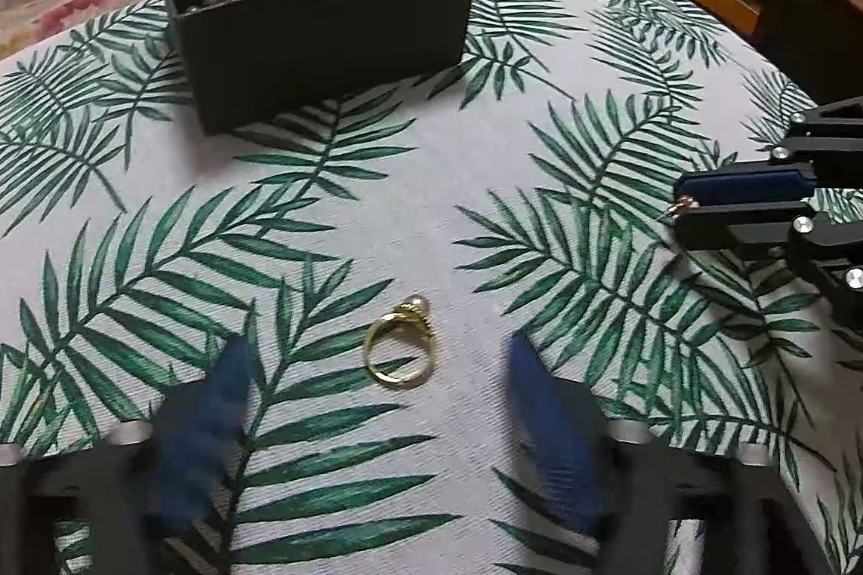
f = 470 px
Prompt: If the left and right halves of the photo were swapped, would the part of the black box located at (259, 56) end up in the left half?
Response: No

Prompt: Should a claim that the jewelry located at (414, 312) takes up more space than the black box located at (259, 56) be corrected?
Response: Yes

